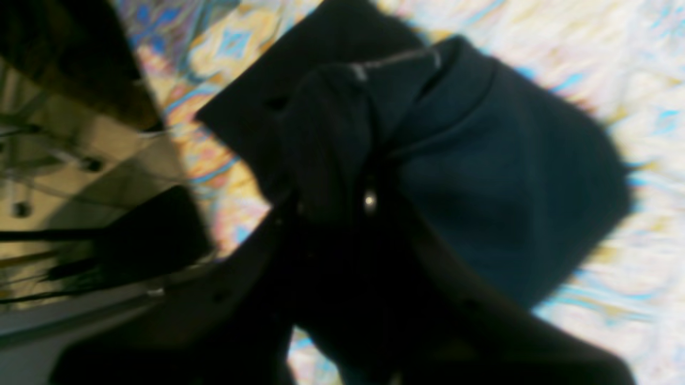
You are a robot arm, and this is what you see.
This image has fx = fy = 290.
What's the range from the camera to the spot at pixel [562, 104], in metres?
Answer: 0.213 metres
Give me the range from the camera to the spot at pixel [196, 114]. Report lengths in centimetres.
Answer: 25.9 centimetres
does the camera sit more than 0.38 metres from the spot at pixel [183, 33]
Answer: no
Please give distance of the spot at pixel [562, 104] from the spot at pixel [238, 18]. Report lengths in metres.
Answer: 0.276 metres
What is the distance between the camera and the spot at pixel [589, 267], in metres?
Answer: 0.204 metres
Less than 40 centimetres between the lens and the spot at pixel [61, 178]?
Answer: no
